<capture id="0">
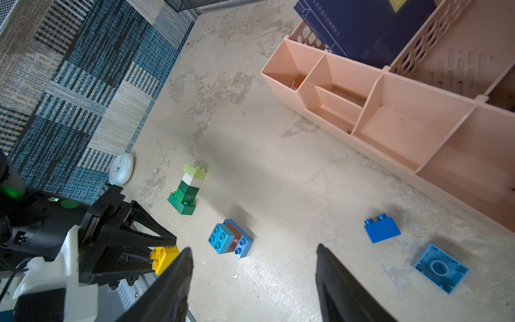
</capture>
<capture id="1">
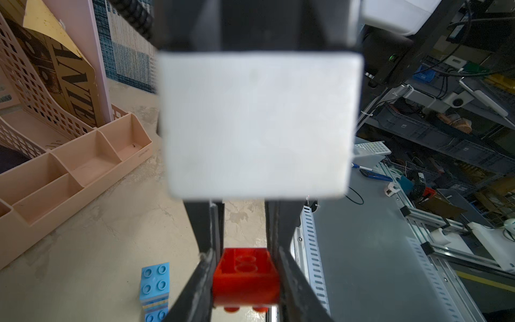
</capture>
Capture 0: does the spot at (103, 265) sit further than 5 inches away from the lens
Yep
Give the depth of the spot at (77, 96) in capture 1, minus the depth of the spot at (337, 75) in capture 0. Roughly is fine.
4 inches
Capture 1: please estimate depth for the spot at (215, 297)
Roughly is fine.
3 inches
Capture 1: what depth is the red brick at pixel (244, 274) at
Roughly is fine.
3 inches
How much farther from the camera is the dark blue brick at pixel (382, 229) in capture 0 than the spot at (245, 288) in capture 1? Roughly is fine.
5 inches
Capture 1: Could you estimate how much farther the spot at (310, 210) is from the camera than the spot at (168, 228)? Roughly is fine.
6 inches
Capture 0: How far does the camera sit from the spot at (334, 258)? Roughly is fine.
3 inches
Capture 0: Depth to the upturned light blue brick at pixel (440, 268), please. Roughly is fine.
8 inches
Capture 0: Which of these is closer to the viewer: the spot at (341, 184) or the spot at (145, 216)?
The spot at (145, 216)
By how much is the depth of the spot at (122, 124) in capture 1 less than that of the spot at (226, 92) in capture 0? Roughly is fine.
3 inches
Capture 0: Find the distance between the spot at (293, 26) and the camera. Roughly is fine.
17 inches
